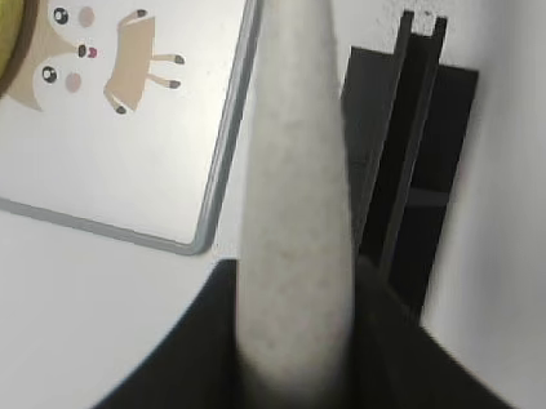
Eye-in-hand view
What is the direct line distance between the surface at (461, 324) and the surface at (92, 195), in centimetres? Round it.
about 25 centimeters

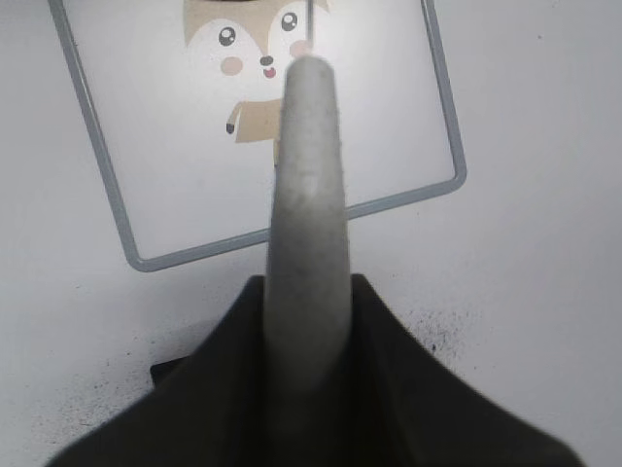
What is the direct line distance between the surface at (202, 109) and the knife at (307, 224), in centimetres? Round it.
about 22 centimeters

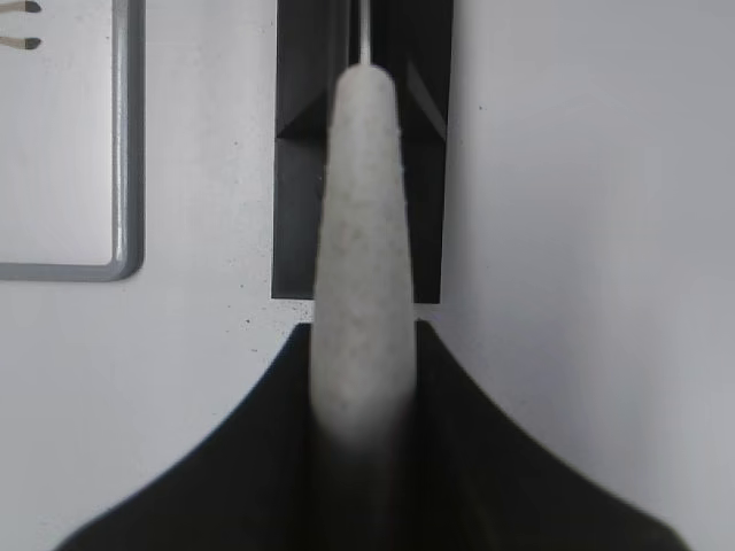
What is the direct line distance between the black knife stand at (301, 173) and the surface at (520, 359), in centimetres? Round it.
about 14 centimeters

